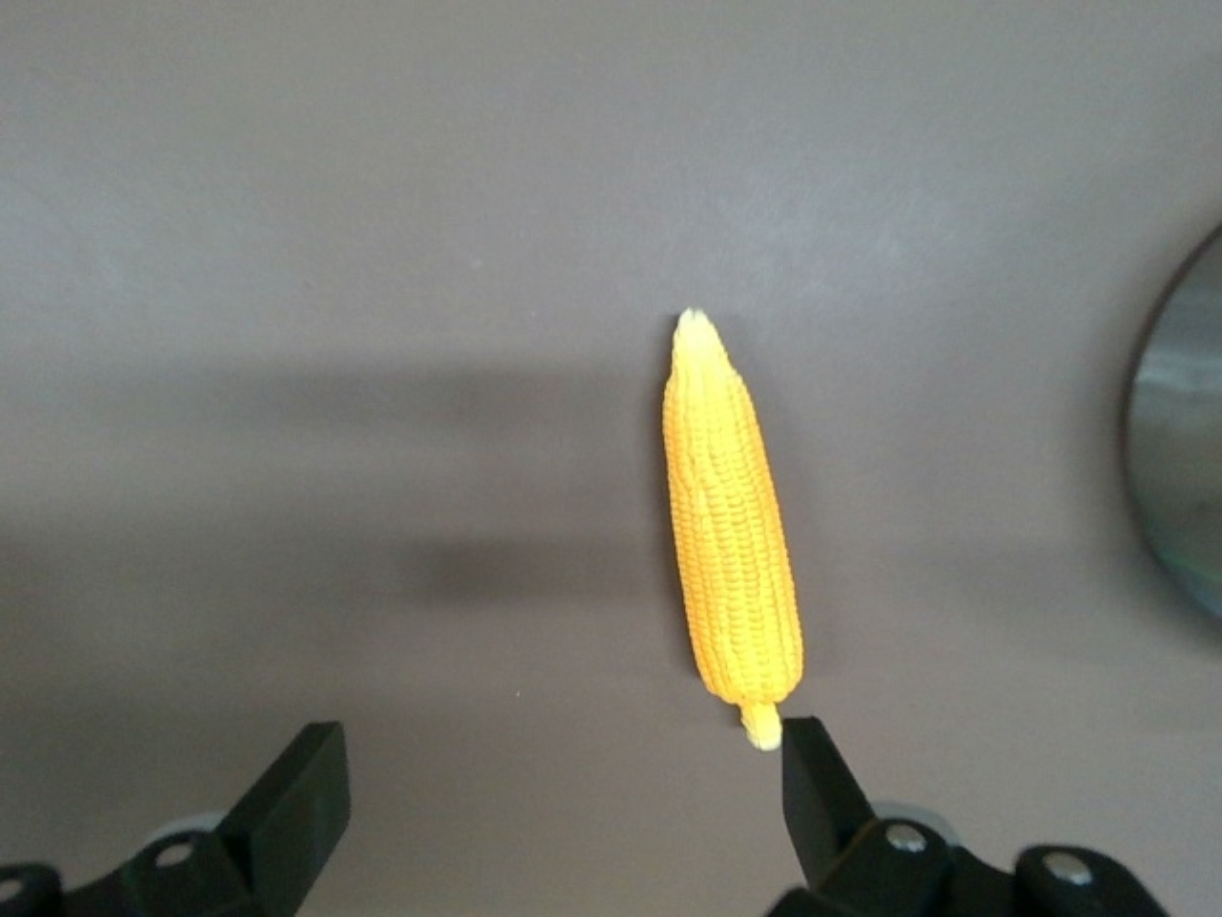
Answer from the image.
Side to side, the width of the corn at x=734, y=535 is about 48 mm.
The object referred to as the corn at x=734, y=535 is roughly 208 mm long.
